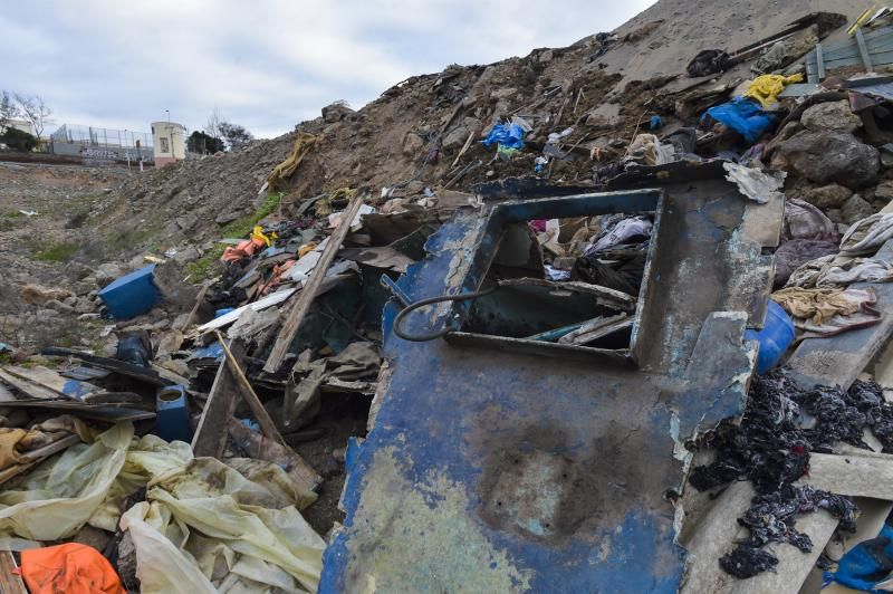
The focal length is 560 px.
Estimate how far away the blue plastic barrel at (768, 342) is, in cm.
240.0
